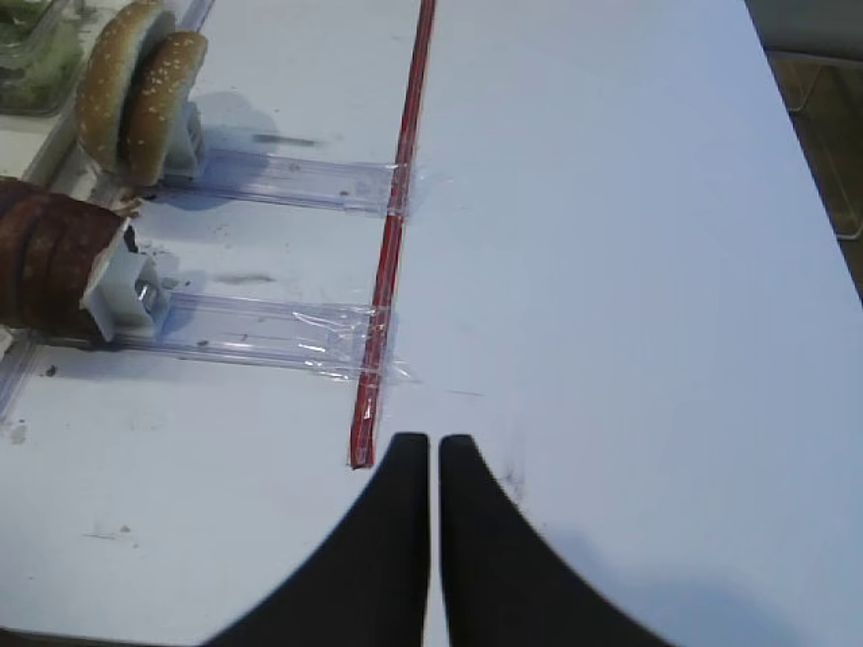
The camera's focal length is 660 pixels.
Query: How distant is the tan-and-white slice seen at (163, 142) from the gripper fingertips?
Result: 27.5 cm.
